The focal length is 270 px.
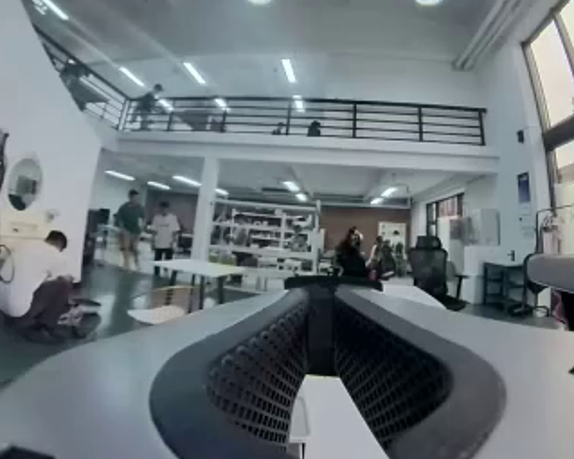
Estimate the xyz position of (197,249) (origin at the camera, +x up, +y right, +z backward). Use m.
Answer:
(-0.388, -1.611, -4.940)

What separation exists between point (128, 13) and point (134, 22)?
27.8cm

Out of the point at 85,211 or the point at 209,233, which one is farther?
the point at 209,233

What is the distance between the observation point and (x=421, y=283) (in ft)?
10.01

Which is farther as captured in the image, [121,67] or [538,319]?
[121,67]

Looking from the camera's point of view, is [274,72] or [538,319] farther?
[274,72]

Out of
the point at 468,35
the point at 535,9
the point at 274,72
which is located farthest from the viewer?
the point at 274,72

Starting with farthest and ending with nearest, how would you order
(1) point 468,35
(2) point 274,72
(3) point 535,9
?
1. (2) point 274,72
2. (1) point 468,35
3. (3) point 535,9

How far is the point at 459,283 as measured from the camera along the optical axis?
286.3 centimetres

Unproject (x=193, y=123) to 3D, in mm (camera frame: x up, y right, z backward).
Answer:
(2154, -2033, -5316)

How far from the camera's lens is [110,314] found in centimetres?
305.2

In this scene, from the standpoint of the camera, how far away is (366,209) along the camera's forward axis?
6958mm

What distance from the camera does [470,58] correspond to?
3949mm

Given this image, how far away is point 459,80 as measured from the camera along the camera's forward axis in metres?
4.31

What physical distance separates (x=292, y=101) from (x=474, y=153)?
12.133 feet

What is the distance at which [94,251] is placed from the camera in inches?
242.85

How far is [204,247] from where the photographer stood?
4.93 metres

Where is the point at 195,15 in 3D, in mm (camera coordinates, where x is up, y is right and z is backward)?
(5034, -2435, -5137)

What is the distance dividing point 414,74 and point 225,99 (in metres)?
4.09

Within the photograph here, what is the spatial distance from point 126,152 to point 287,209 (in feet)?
12.14

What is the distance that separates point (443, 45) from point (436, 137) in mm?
2162

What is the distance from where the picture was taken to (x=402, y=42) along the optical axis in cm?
439.1

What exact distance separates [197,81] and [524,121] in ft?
27.29
